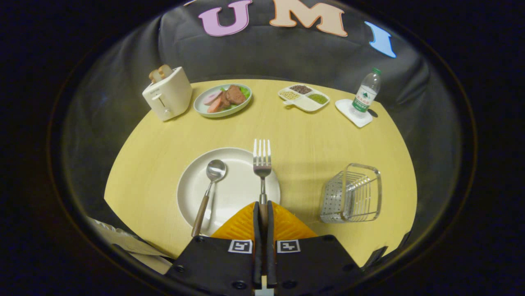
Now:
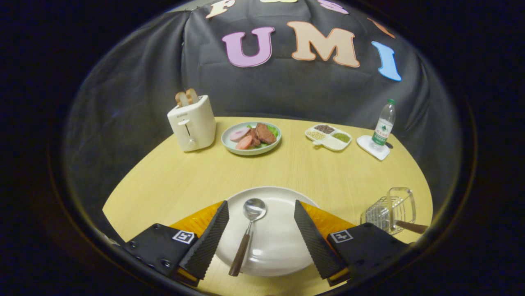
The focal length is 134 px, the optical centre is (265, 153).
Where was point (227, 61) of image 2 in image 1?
[204, 33]
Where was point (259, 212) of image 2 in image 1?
[219, 173]
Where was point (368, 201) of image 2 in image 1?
[336, 168]
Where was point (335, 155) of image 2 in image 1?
[307, 116]
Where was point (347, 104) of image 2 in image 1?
[331, 67]
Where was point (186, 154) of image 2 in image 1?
[165, 123]
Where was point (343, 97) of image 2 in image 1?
[326, 60]
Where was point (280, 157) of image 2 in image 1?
[248, 117]
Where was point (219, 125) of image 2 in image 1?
[195, 91]
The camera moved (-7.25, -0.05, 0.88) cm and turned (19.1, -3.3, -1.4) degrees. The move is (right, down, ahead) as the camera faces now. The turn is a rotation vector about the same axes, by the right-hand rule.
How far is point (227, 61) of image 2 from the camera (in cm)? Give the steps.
In image 1: (204, 33)
Lens distortion: too large to triangulate
Depth ≈ 57.0 cm
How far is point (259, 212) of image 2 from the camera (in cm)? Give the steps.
In image 1: (219, 173)
Lens distortion: too large to triangulate
Depth ≈ 24.3 cm
